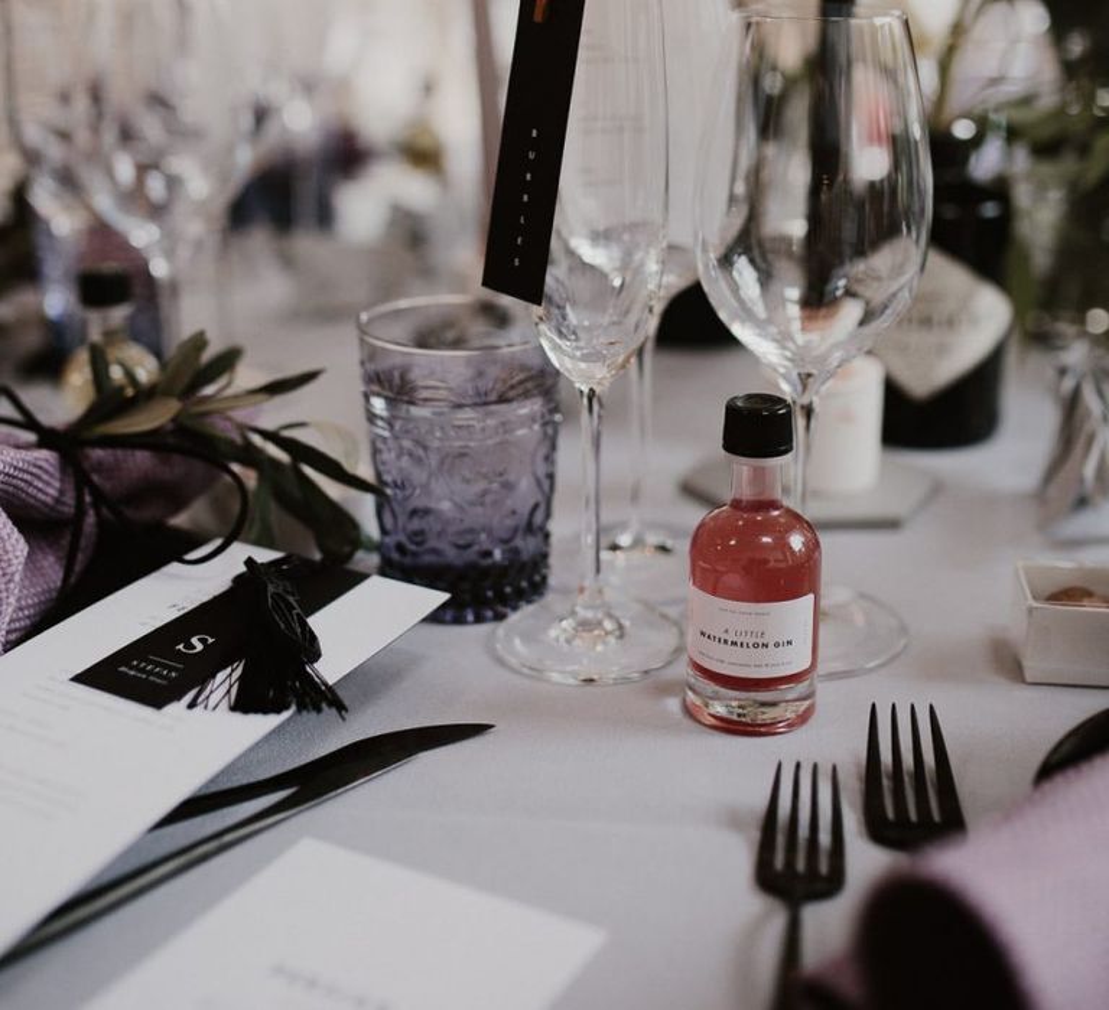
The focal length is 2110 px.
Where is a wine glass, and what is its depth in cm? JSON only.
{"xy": [819, 224], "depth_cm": 68.3}
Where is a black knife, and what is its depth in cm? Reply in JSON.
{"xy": [292, 775], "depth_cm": 62.5}
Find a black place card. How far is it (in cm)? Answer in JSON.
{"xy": [198, 644], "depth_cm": 65.6}
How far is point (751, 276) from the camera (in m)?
0.693
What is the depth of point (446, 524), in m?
0.743
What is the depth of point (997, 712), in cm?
67.0
